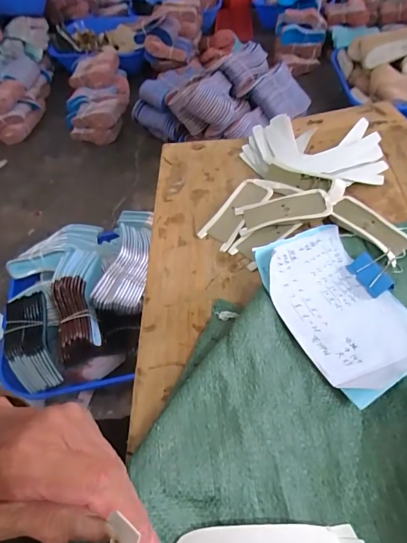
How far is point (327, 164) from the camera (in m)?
0.565
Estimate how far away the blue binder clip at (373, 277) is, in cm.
43.7
